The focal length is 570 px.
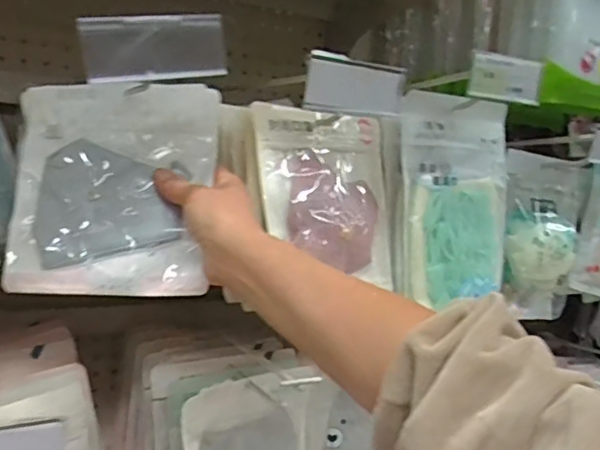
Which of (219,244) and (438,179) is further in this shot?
(438,179)

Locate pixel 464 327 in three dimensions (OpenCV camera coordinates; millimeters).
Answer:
(88, 55, 307)

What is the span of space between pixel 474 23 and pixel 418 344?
57.5 centimetres

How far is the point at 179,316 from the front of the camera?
0.75 meters

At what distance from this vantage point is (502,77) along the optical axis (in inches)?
22.30

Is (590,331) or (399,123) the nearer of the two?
(399,123)

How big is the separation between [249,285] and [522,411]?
0.21m

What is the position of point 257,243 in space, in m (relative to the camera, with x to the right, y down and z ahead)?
(-0.031, 0.013, 0.411)

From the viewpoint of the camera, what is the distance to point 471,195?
63.2 centimetres

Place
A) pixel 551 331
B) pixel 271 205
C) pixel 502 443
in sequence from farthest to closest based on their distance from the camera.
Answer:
pixel 551 331, pixel 271 205, pixel 502 443

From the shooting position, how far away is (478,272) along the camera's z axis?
0.63 metres

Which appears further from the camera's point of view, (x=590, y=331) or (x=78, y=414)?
(x=590, y=331)

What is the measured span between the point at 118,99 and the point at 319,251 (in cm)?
22.7

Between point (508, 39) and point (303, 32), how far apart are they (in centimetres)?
32.4

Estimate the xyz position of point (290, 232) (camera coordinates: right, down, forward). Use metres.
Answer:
(-0.009, 0.006, 0.515)

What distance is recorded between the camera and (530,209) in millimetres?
743

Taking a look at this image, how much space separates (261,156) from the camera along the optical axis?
0.50 metres

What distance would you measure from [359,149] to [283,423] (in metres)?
0.32

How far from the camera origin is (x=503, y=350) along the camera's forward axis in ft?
0.97

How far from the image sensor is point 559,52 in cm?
63.5

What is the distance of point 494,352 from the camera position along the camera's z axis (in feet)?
0.97

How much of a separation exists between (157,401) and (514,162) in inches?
19.95

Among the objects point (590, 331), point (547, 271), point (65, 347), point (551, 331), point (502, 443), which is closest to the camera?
point (502, 443)
